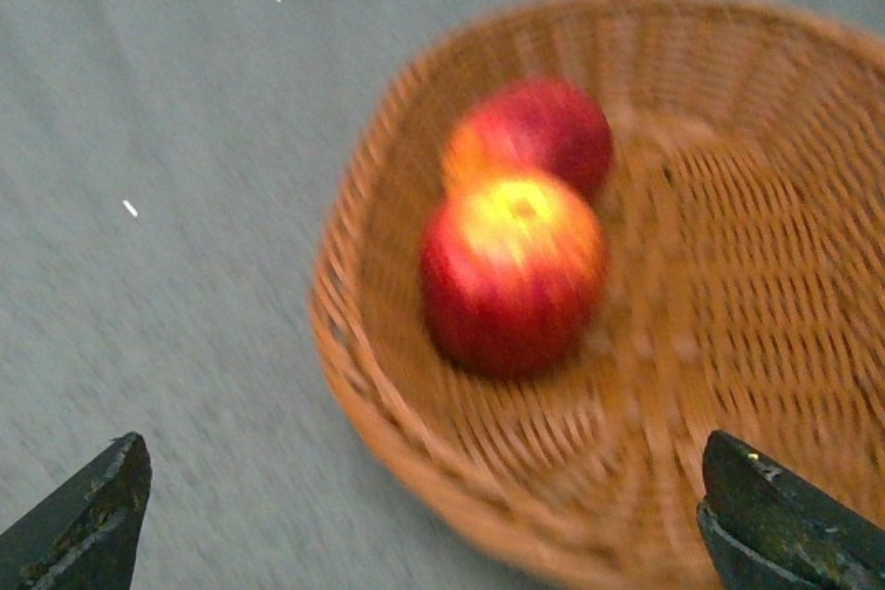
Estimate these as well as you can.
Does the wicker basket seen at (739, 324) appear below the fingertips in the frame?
no
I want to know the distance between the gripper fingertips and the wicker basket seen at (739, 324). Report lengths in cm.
21.2
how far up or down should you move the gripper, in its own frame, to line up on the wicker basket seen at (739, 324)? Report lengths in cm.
down by 6.6
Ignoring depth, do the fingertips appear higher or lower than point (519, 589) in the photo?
higher
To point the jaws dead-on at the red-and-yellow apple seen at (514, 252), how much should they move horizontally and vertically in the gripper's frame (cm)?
right by 4.3, down by 2.3
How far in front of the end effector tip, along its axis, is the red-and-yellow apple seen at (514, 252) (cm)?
11.6
